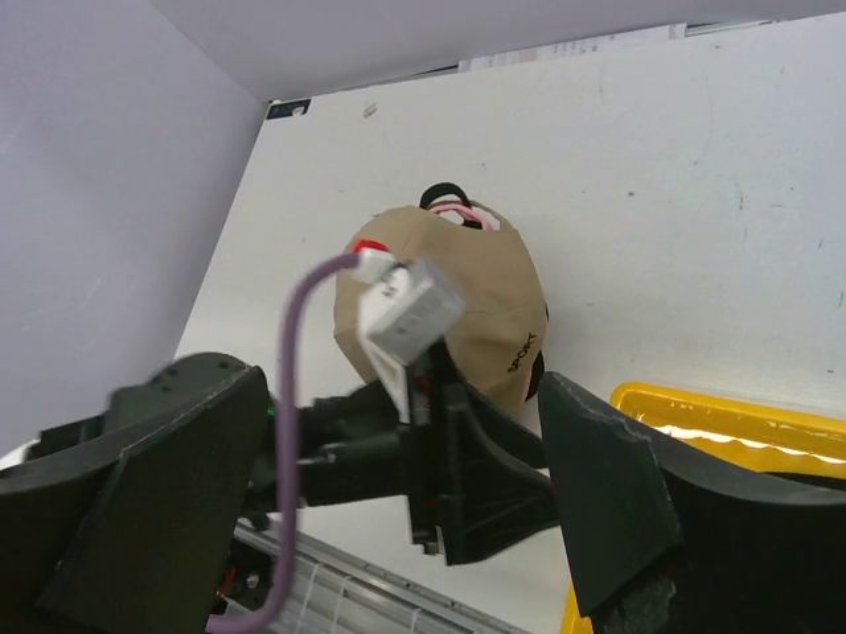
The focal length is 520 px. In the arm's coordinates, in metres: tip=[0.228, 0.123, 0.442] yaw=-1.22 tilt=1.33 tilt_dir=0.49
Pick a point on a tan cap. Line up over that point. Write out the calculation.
Tan cap: pixel (495, 342)
Where the gripper would land: (630, 497)
Gap right in the image ≈ -0.060 m
Gap up in the image ≈ 0.104 m
Image right, in the arm's axes = (cos(yaw), sin(yaw)) = (cos(-1.22), sin(-1.22)) = (0.344, -0.939)
Image up, in the arm's axes = (-sin(yaw), cos(yaw)) = (0.939, 0.344)
Move = gap right × image right + gap up × image up = -0.060 × (0.344, -0.939) + 0.104 × (0.939, 0.344) = (0.077, 0.092) m
New position = tip + move = (0.228, 0.123) + (0.077, 0.092) = (0.305, 0.215) m
Length of the move = √(0.077² + 0.092²) = 0.120 m
Lined up already (within 0.02 m)? 0.120 ≥ 0.02, so no
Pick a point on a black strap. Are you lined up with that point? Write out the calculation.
Black strap: pixel (439, 190)
Where the gripper would land: (630, 497)
Gap right in the image ≈ -0.089 m
Gap up in the image ≈ 0.235 m
Image right, in the arm's axes = (cos(yaw), sin(yaw)) = (cos(-1.22), sin(-1.22)) = (0.344, -0.939)
Image up, in the arm's axes = (-sin(yaw), cos(yaw)) = (0.939, 0.344)
Move = gap right × image right + gap up × image up = -0.089 × (0.344, -0.939) + 0.235 × (0.939, 0.344) = (0.190, 0.164) m
New position = tip + move = (0.228, 0.123) + (0.190, 0.164) = (0.418, 0.287) m
Length of the move = √(0.190² + 0.164²) = 0.251 m
Lined up (within 0.02 m)? 0.251 ≥ 0.02, so no
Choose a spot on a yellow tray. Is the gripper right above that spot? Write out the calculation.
Yellow tray: pixel (756, 436)
Where the gripper would land: (630, 497)
Gap right in the image ≈ 0.114 m
Gap up in the image ≈ 0.044 m
Image right, in the arm's axes = (cos(yaw), sin(yaw)) = (cos(-1.22), sin(-1.22)) = (0.344, -0.939)
Image up, in the arm's axes = (-sin(yaw), cos(yaw)) = (0.939, 0.344)
Move = gap right × image right + gap up × image up = 0.114 × (0.344, -0.939) + 0.044 × (0.939, 0.344) = (0.081, -0.092) m
New position = tip + move = (0.228, 0.123) + (0.081, -0.092) = (0.309, 0.031) m
Length of the move = √(0.081² + (-0.092)²) = 0.123 m
Lined up (within 0.02 m)? 0.123 ≥ 0.02, so no
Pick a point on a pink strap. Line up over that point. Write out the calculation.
Pink strap: pixel (463, 210)
Where the gripper would land: (630, 497)
Gap right in the image ≈ -0.072 m
Gap up in the image ≈ 0.216 m
Image right, in the arm's axes = (cos(yaw), sin(yaw)) = (cos(-1.22), sin(-1.22)) = (0.344, -0.939)
Image up, in the arm's axes = (-sin(yaw), cos(yaw)) = (0.939, 0.344)
Move = gap right × image right + gap up × image up = -0.072 × (0.344, -0.939) + 0.216 × (0.939, 0.344) = (0.178, 0.142) m
New position = tip + move = (0.228, 0.123) + (0.178, 0.142) = (0.406, 0.265) m
Length of the move = √(0.178² + 0.142²) = 0.228 m
Lined up already (within 0.02 m)? 0.228 ≥ 0.02, so no
